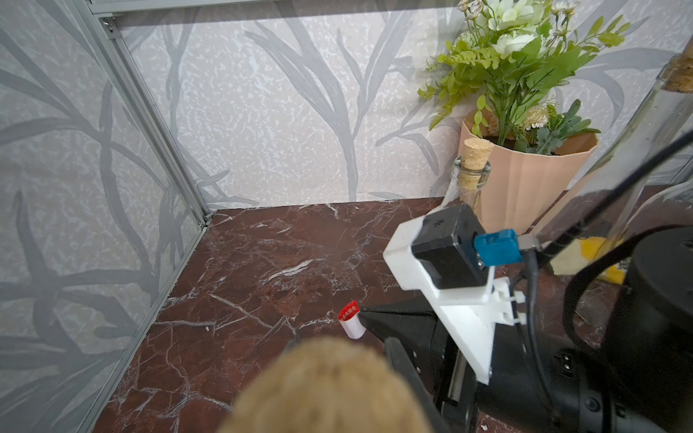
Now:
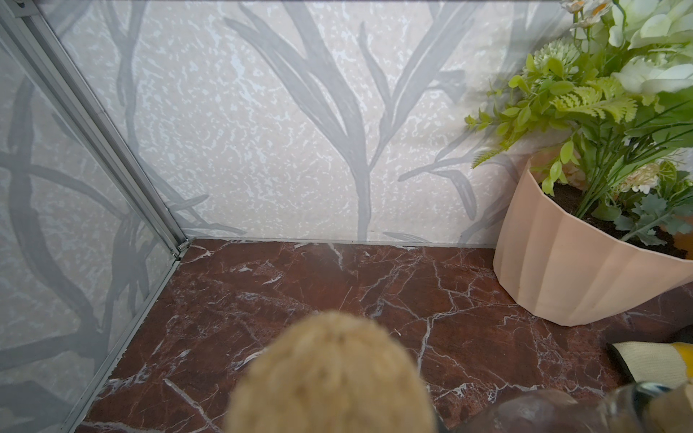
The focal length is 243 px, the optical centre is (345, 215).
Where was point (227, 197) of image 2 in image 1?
[244, 171]
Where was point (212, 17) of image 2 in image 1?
[236, 31]
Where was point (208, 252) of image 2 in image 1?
[230, 217]
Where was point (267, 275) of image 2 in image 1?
[280, 227]
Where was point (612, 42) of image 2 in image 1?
[491, 27]
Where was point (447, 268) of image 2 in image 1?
[419, 211]
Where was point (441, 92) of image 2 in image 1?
[397, 73]
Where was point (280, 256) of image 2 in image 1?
[289, 215]
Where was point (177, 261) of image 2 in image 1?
[204, 227]
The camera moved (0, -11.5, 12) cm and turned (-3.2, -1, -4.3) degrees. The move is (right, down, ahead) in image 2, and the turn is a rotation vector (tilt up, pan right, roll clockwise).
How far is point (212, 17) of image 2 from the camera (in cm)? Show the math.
In image 1: (236, 31)
Lens distortion: small, but non-square pixels can throw off triangulation
Depth by eye ≈ 28.1 cm
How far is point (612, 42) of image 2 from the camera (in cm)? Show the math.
In image 1: (491, 27)
Lens distortion: small, but non-square pixels can throw off triangulation
Depth by eye ≈ 21.8 cm
